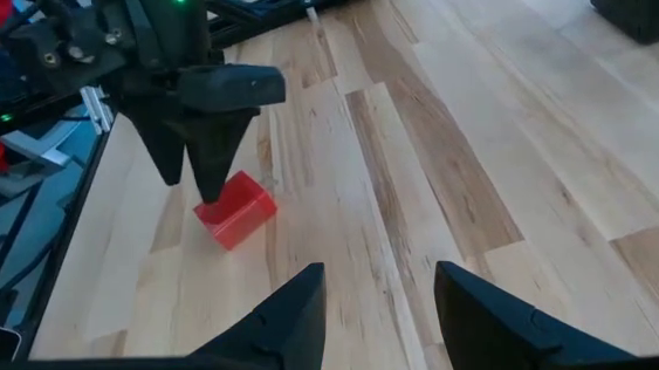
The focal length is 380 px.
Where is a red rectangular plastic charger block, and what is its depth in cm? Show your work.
Pixel: (244, 209)
Edges: (210, 231), (263, 187)
Apparent size = √((263 - 210)² + (231 - 187)²) = 69 px
Real size ≈ 5.5 cm
Distance = focal length × real size / apparent size = 380 × 5.5 / 69 = 30.3 cm
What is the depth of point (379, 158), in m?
0.34
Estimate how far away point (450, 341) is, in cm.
9.3
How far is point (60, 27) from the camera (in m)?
0.20
